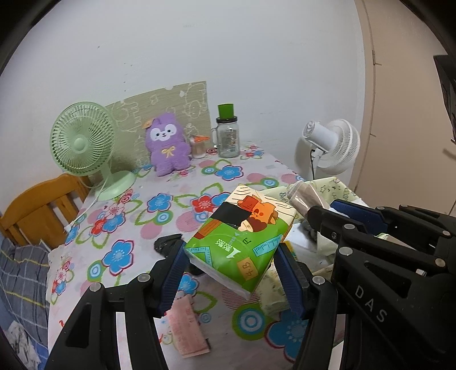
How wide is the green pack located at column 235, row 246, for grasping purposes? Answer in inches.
It measures about 2.0 inches.
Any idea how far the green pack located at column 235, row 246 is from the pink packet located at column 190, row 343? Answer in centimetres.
Straight line: 17.7 centimetres.
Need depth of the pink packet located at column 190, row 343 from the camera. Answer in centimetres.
The pink packet located at column 190, row 343 sits about 16.5 centimetres away.
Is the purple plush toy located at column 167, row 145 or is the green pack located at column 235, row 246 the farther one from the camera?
That's the purple plush toy.
